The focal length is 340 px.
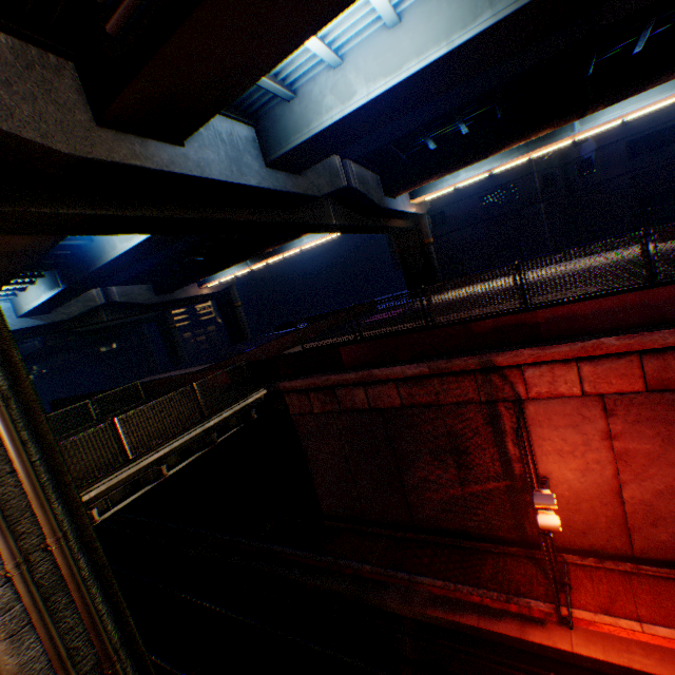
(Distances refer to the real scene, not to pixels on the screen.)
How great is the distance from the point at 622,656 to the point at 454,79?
1468 cm

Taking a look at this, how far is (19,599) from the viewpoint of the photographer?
5477mm

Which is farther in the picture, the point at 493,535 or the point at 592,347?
the point at 493,535

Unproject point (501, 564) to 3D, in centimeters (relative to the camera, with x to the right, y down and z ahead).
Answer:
(486, 673, 999)

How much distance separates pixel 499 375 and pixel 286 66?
10559mm

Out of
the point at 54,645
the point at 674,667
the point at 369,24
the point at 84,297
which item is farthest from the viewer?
the point at 84,297

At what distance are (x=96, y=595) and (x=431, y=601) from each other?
826 centimetres

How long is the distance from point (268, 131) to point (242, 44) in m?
5.29

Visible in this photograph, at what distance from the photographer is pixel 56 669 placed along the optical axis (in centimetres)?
570

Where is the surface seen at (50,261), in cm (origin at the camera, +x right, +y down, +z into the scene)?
(-1631, -434, 1916)

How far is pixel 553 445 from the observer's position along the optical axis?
9094 millimetres

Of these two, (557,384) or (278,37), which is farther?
(557,384)

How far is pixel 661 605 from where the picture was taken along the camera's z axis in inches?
309

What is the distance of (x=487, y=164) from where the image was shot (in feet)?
74.1

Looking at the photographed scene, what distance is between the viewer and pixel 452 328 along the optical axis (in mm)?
9742

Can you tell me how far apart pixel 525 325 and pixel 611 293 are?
189cm

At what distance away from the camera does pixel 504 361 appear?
8.95m

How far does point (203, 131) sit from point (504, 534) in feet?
49.2

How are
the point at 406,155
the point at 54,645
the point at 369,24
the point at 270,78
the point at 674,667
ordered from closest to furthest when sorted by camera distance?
the point at 54,645 < the point at 674,667 < the point at 369,24 < the point at 270,78 < the point at 406,155

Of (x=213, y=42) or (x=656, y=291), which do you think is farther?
(x=656, y=291)

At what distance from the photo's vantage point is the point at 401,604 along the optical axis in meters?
9.66

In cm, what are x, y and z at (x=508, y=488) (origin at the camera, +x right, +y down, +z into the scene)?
(508, 448, 1000)

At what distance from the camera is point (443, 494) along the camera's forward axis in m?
11.1
